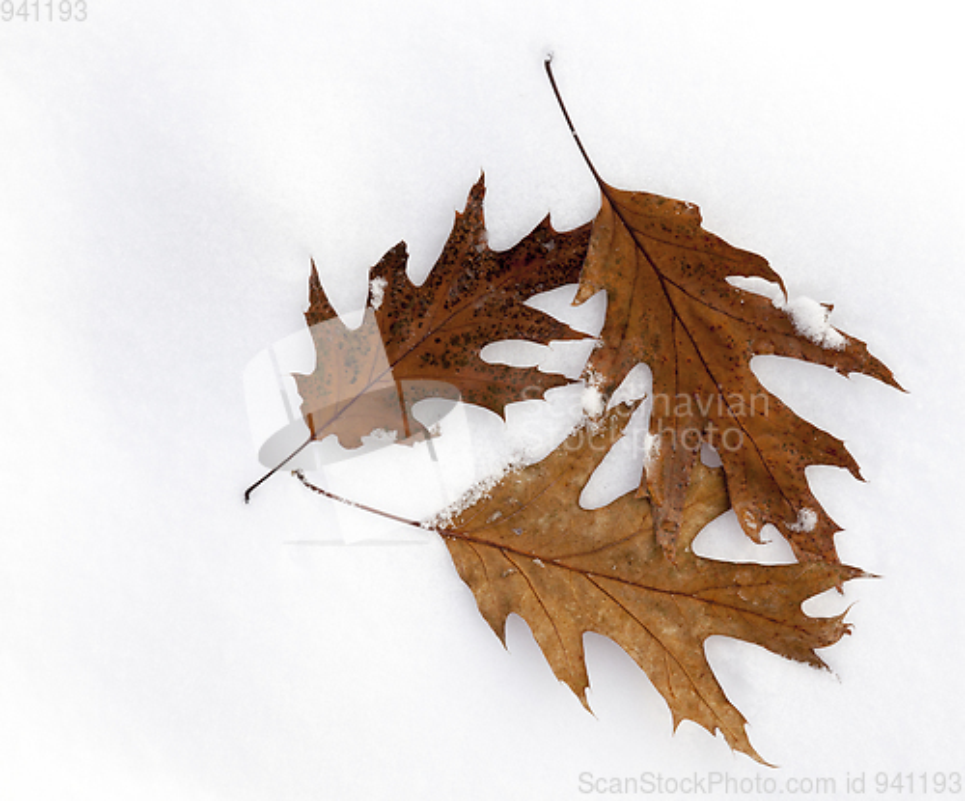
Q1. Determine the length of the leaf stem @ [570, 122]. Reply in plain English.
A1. About 1.8 in.

